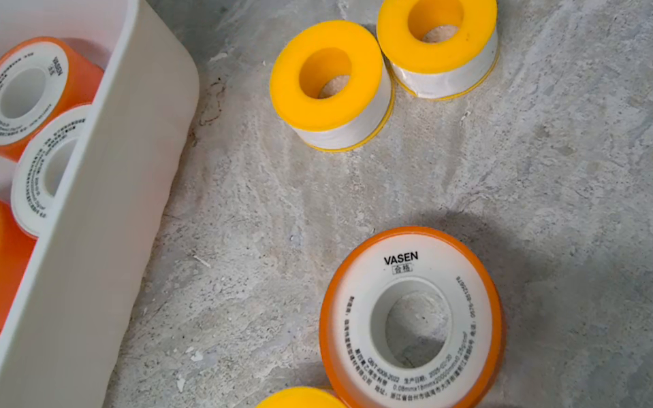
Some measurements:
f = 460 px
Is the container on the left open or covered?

It's open at the top, with no lid on it.

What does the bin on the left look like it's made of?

It looks like it's made of plastic.

How much distance separates the camera from the white storage tray @ [154, 130]? Roughly is fine. Reply in plain English.

The white storage tray @ [154, 130] appears at a camera distance of 239 mm.

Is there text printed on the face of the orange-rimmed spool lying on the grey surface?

Yes, there is.

Next, the distance between pixel [266, 299] and the white storage tray @ [154, 130]. Roughly is fine. Reply in plain English.

Going straight from pixel [266, 299] to the white storage tray @ [154, 130] covers 94 mm.

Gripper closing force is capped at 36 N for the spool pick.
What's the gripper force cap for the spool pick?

36 N

Distance from pixel [319, 272] to pixel [311, 377]? Roughly is fine. Reply in plain English.

Straight-line distance, pixel [311, 377] to pixel [319, 272]: 42 mm.

